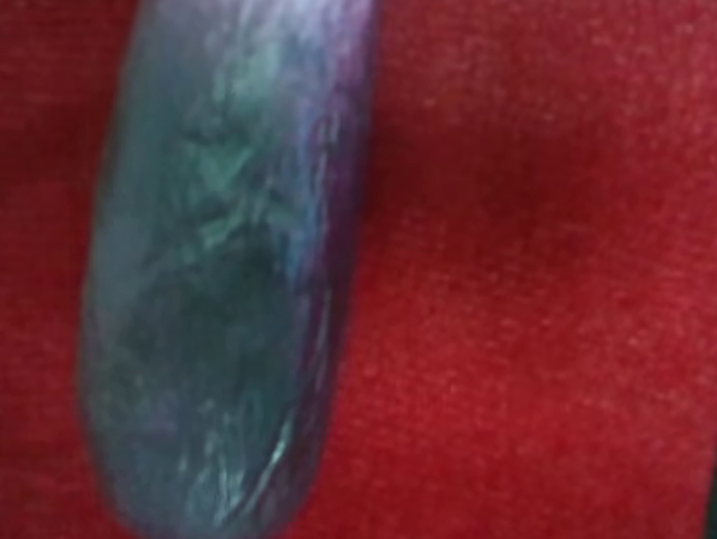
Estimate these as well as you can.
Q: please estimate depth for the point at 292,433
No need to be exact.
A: 16 centimeters.
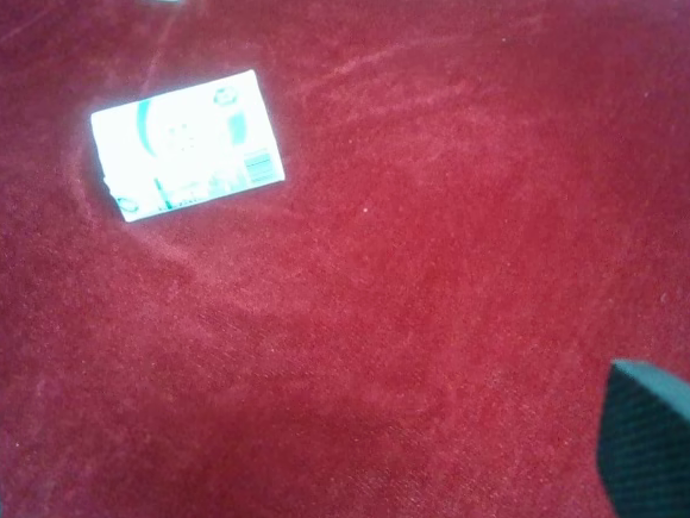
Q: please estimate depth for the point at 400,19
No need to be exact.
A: 57 centimeters.
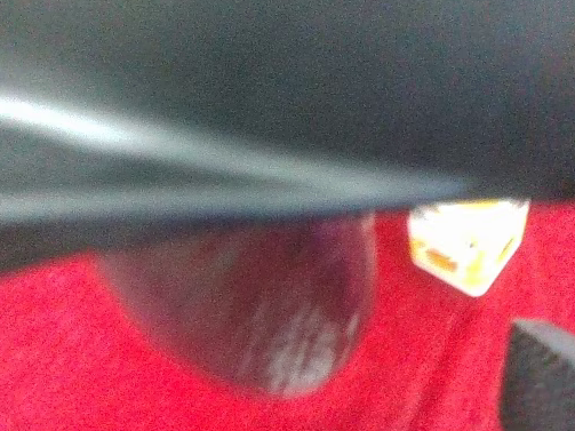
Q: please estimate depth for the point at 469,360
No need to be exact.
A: 34 centimeters.
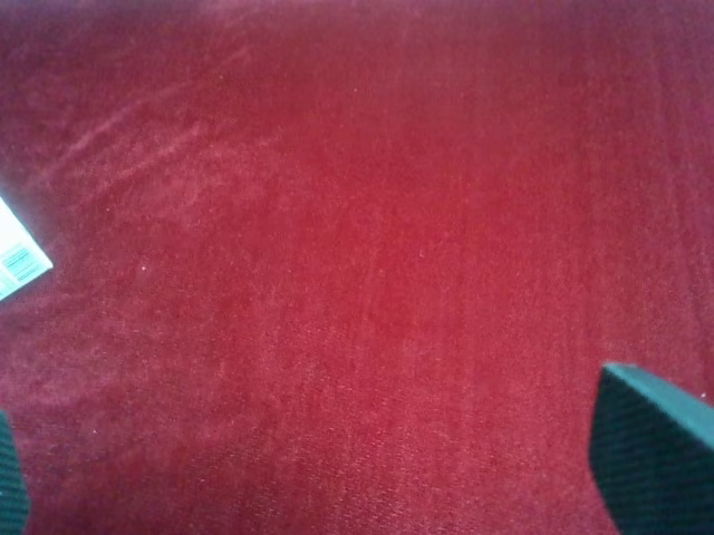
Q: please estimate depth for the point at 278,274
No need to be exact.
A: 44 centimeters.
